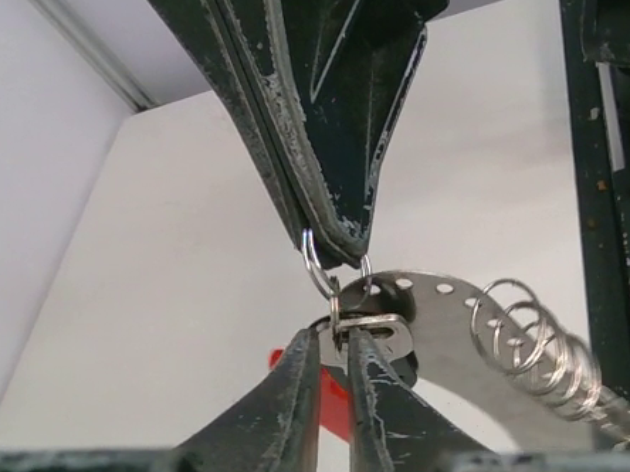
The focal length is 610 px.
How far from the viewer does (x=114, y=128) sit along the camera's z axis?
3.425 ft

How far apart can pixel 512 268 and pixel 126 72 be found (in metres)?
0.770

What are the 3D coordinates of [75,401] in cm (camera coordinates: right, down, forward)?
(-27.8, 19.4, 71.1)

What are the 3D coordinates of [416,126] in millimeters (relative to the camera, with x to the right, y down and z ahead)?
(118, -125, 707)

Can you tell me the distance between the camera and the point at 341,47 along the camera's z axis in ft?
0.508

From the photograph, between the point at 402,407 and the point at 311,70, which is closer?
the point at 402,407

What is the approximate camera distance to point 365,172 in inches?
5.90

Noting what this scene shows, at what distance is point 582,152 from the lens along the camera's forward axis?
582 mm

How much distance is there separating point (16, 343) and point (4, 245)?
132 millimetres

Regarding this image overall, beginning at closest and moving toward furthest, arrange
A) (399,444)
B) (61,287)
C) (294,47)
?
1. (399,444)
2. (294,47)
3. (61,287)

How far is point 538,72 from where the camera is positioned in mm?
667

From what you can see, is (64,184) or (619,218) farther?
(64,184)

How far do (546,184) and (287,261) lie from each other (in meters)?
0.284

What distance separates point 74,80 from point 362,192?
95.4cm

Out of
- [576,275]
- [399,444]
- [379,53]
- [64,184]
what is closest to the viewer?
[399,444]

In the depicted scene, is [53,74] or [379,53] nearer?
[379,53]

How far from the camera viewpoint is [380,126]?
160 millimetres

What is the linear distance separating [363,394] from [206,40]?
91mm

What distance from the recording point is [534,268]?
533 mm

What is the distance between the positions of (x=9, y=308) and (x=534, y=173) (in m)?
0.681

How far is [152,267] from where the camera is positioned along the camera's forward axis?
789 mm

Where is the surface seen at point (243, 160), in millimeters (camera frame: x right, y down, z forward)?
(-95, -100, 827)

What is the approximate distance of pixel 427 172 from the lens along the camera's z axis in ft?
2.159
